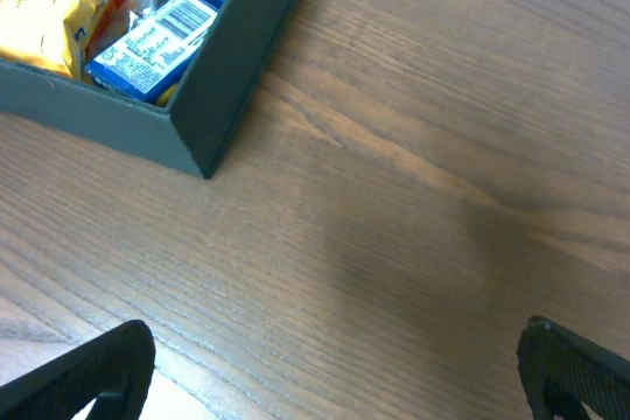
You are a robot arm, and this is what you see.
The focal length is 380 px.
To bring the white barcode packet located at x=140, y=65 to the middle of the view, should the viewport pan left or right? Answer: Left
To swap the places of the yellow snack packet located at x=36, y=33 and the white barcode packet located at x=140, y=65, which way in the image must the white barcode packet located at x=140, y=65 move, left or right? Answer: Left
To hide the yellow snack packet located at x=36, y=33, which half of the photo should you cover, the right or left? Answer: Left
